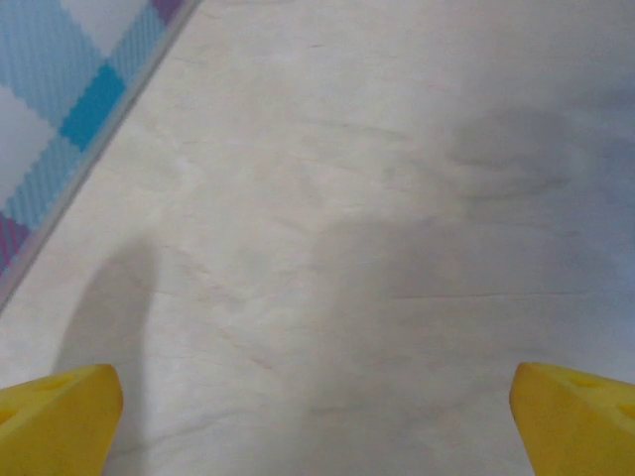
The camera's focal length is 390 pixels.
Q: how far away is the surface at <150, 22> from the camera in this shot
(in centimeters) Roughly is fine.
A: I'd say 41 centimeters.
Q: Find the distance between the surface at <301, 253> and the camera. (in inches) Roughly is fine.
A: I'd estimate 9 inches.
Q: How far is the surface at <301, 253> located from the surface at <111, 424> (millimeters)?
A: Somewhere around 160 millimeters.
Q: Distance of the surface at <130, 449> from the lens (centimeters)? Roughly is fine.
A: The camera is 21 centimeters from the surface at <130, 449>.
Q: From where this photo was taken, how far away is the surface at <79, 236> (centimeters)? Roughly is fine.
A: Close to 28 centimeters.
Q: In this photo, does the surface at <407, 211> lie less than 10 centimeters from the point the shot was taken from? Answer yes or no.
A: No.
